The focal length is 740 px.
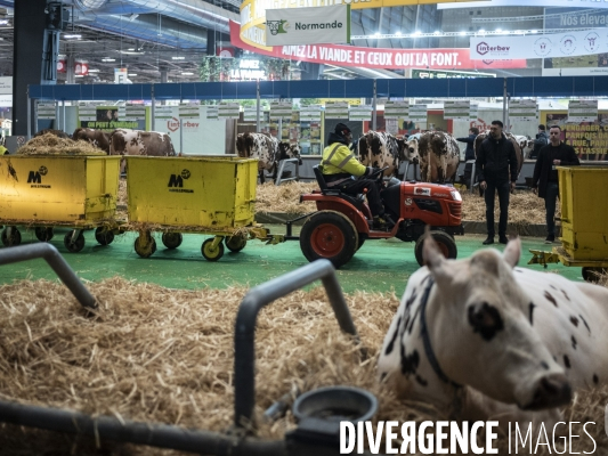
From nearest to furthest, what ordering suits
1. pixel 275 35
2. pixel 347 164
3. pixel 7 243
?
pixel 347 164, pixel 7 243, pixel 275 35

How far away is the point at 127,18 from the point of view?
2485 cm

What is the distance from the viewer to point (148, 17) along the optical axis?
86.7 ft

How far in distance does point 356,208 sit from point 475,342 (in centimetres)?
660

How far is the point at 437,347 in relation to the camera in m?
2.56

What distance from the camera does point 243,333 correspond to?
8.00 feet

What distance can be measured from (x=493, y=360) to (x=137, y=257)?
7917 millimetres

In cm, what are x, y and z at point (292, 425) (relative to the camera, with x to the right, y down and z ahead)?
(-4, 67, 253)

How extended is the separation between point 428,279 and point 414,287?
30 cm

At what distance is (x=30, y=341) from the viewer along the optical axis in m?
3.51

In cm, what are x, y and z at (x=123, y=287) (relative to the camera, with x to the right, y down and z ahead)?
(-121, 40, 497)

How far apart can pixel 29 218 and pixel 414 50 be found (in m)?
17.1

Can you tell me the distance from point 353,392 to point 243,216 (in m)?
7.29

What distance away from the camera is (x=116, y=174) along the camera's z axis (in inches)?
422

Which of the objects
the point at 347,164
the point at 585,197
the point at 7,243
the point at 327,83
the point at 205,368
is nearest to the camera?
the point at 205,368

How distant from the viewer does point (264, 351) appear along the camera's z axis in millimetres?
3500

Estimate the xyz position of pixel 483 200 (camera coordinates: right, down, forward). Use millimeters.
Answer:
(3509, -548, 14617)

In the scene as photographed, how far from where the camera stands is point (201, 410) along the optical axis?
110 inches

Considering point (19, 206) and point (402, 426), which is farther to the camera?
point (19, 206)

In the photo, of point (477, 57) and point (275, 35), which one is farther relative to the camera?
point (477, 57)

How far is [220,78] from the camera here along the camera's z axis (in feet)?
85.6

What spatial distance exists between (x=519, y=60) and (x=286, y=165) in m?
13.0
